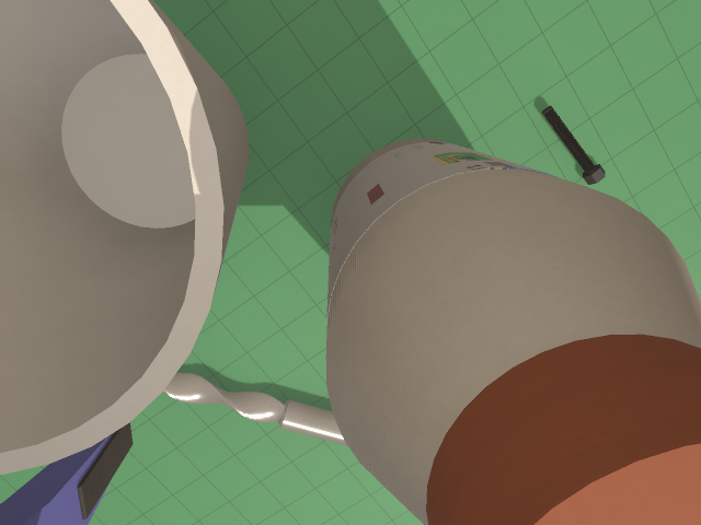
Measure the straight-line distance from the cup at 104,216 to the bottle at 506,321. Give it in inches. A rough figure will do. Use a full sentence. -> Measured in 3D, the distance from the cup at 104,216 to the bottle at 506,321 is 5 inches.
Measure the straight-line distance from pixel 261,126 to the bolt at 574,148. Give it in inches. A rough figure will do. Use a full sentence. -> Measured in 3D, the distance from pixel 261,126 to the bolt at 574,148 is 3 inches.
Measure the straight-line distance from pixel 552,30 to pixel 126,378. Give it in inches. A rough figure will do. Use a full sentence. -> Measured in 3D, the distance from pixel 552,30 to pixel 126,378 is 5 inches.
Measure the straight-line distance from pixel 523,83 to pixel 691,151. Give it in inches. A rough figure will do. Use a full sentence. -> Measured in 3D, the distance from pixel 523,83 to pixel 691,151 is 2 inches.
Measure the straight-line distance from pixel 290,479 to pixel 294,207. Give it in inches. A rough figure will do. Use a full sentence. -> Measured in 3D, the distance from pixel 290,479 to pixel 294,207 is 3 inches.
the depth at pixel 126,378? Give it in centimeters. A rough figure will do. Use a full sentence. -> In this image, the depth of pixel 126,378 is roughly 7 centimeters.
